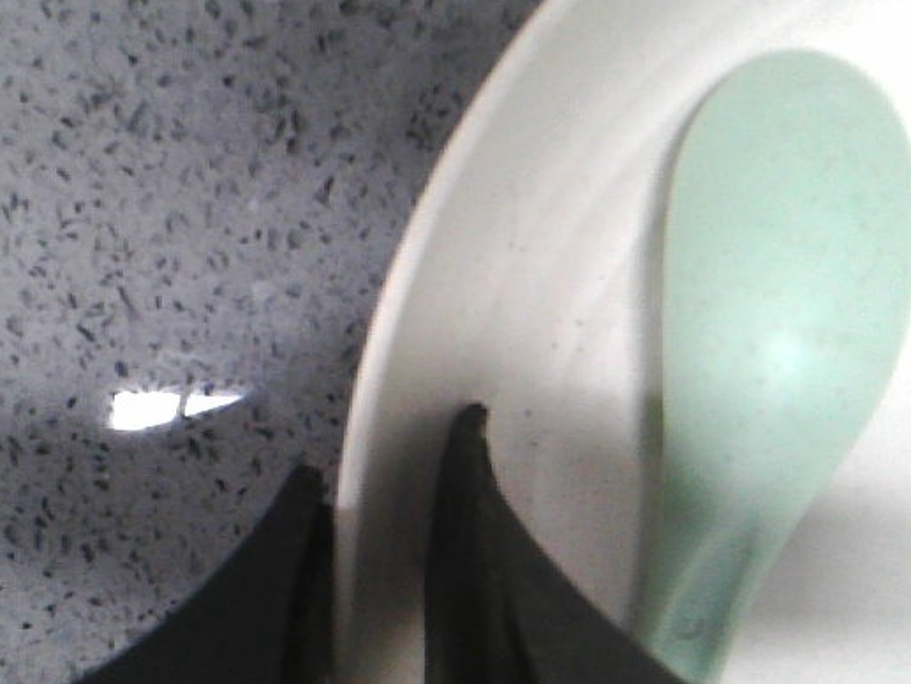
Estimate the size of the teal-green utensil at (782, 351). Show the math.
True size ~ 8.2 cm
Edge pixels: (766, 572), (806, 52)
Size in the image = sqrt((806 - 766)**2 + (572 - 52)**2) = 522 px
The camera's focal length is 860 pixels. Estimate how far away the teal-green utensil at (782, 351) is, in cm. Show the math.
Distance from the camera = focal length * true size / size in the image = 860 * 8.2 / 522 = 13.5 cm
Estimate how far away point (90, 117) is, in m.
0.131
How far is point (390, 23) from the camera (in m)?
0.130
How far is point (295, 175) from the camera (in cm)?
13.2
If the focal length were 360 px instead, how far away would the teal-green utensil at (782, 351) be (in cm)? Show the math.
Distance from the camera = focal length * true size / size in the image = 360 * 8.2 / 522 = 5.7 cm
